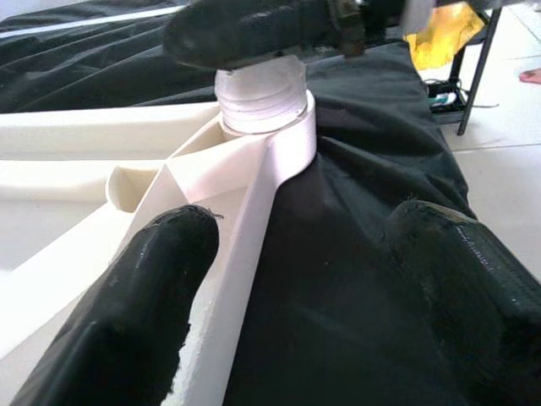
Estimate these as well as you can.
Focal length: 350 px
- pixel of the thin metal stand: (x=479, y=69)
